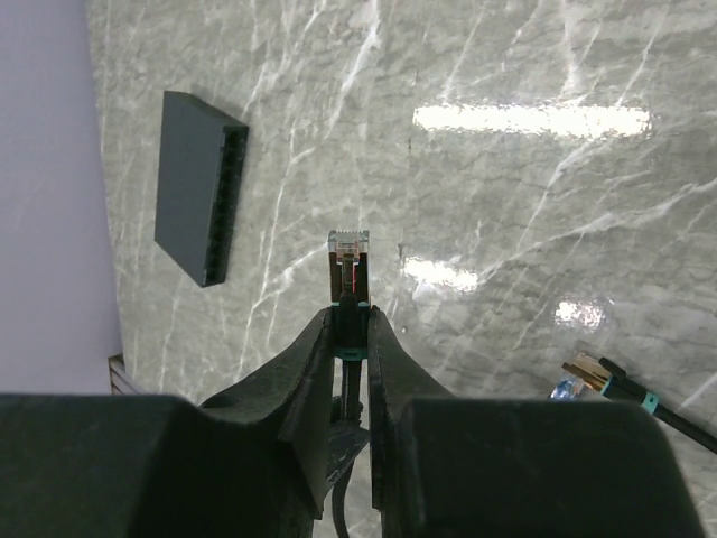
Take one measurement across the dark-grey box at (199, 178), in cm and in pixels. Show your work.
Real size ≈ 16.3 cm
Edges: (192, 277), (206, 103)
Size in the image = sqrt((206 - 192)^2 + (277 - 103)^2) = 175 px
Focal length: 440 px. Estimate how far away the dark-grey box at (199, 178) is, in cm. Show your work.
Distance = focal length * real size / size in the image = 440 * 16.3 / 175 = 41.0 cm
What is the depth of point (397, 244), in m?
0.29
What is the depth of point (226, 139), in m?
0.36
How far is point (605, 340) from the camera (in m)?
0.22
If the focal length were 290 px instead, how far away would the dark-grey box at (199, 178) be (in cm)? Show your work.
Distance = focal length * real size / size in the image = 290 * 16.3 / 175 = 27.0 cm
